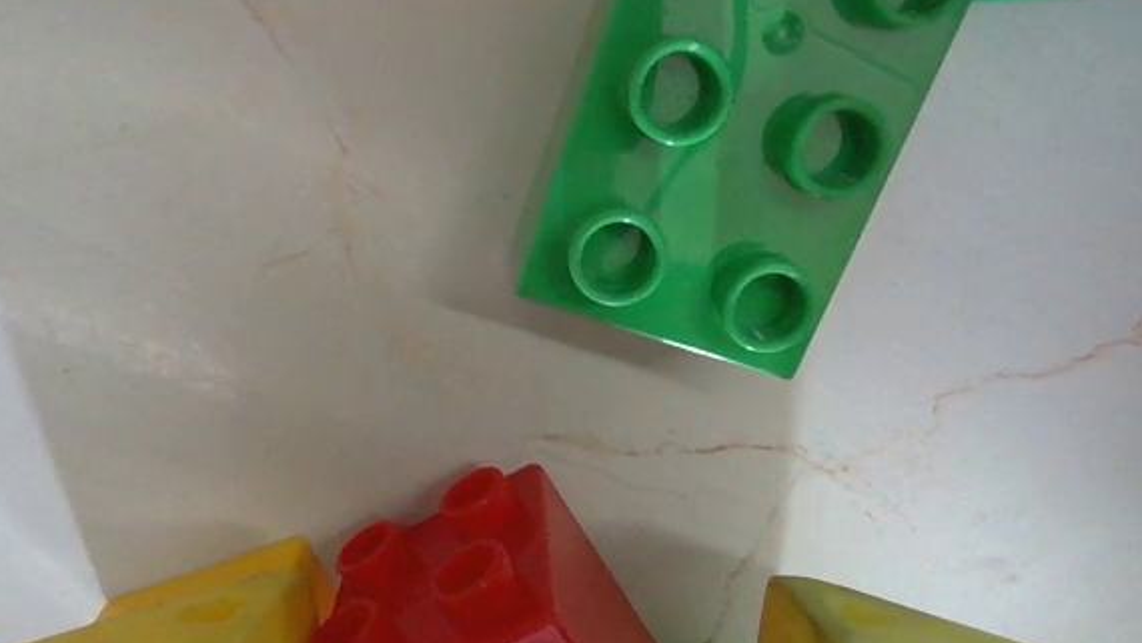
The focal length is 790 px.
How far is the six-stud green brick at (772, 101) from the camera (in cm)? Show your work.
Real span ≈ 3.1 cm
Endpoints: (594, 43), (902, 145)
Apparent span = √((902 - 594)² + (145 - 43)²) = 324 px
Distance = focal length × real span / apparent span = 790 × 3.1 / 324 = 7.6 cm
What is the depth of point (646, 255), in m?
0.077
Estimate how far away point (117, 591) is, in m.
0.112
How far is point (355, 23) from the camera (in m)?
0.088
